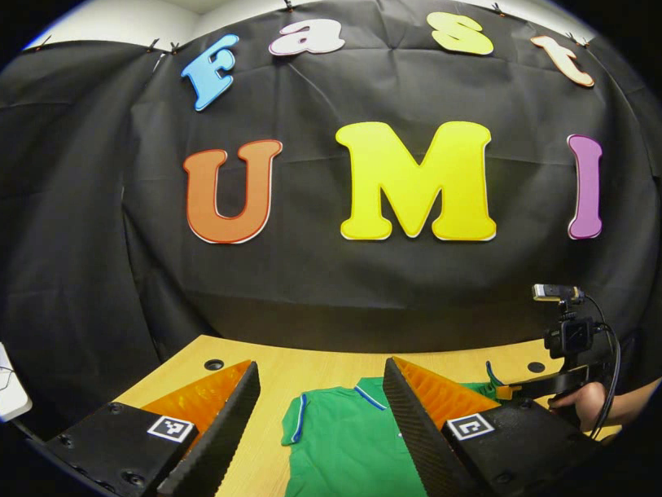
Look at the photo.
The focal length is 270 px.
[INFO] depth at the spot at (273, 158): 0.570 m
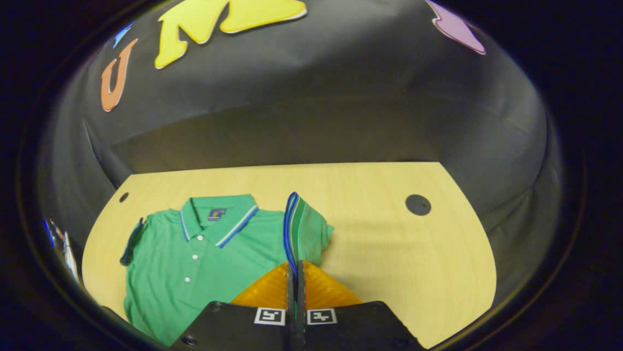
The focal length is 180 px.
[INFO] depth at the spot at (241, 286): 0.174 m
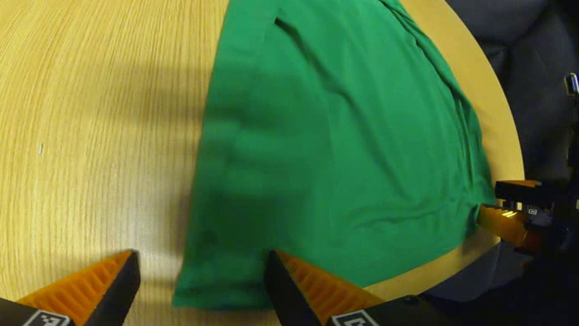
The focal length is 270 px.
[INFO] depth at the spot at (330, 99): 0.193 m
